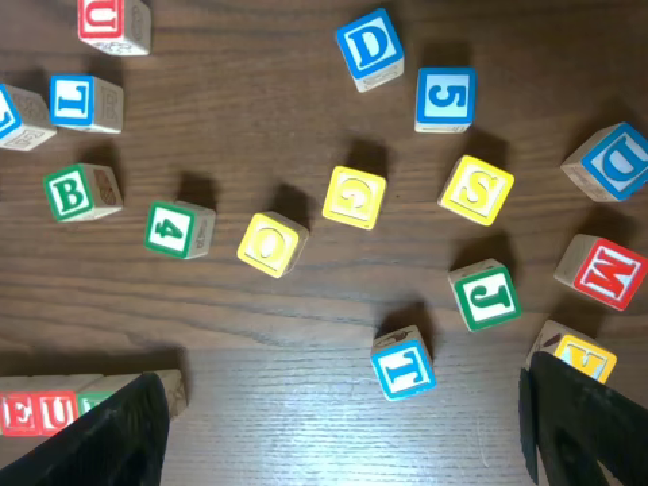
From the camera's viewpoint, is the gripper to the left of the blue-lettered cube near 8,112? True or false?
Answer:
false
Horizontally in the frame, is the hand to the right or left of the yellow cube near 357,188?
Answer:
left
To reach the blue-lettered cube near 8,112, which vertical direction in the picture must the yellow cube near 357,188 travel?
Answer:
up
